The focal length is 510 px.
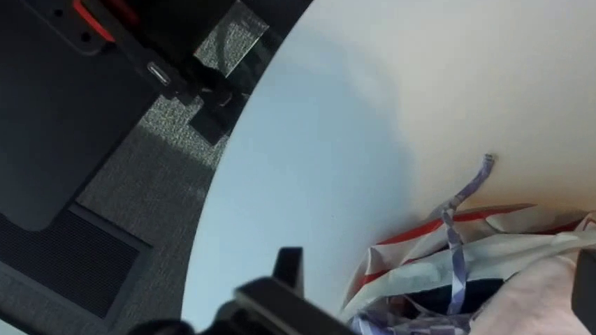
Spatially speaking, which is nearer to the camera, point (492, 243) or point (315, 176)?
point (492, 243)

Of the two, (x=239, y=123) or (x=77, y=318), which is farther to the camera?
(x=77, y=318)

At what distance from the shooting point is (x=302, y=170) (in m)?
0.40

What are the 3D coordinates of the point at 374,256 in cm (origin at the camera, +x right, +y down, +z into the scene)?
(5.7, 6.7, 37.7)

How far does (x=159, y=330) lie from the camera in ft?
0.34

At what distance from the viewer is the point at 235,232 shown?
16.16 inches

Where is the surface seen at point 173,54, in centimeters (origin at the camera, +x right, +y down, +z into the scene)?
(-9.0, -8.3, 39.2)

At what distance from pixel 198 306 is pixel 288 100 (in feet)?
0.60

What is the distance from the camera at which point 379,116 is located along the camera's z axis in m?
0.38

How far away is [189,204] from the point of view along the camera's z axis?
123.2cm

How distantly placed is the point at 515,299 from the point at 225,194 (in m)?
0.23

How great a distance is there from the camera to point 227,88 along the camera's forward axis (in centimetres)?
44.8

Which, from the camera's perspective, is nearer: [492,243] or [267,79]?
[492,243]

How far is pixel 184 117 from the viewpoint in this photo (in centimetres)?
119.6

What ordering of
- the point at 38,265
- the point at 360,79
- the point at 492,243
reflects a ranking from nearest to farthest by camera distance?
the point at 492,243, the point at 360,79, the point at 38,265

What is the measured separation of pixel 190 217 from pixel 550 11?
3.305ft

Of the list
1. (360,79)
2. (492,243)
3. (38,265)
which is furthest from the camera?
(38,265)

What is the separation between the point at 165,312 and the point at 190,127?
0.47 m

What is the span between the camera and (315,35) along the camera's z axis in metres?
0.38

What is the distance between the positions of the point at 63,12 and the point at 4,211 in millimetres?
169

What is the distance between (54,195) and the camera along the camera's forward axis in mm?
430

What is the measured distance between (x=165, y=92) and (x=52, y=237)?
1.06 metres

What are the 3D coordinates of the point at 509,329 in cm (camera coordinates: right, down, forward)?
(12.5, 9.6, 28.9)
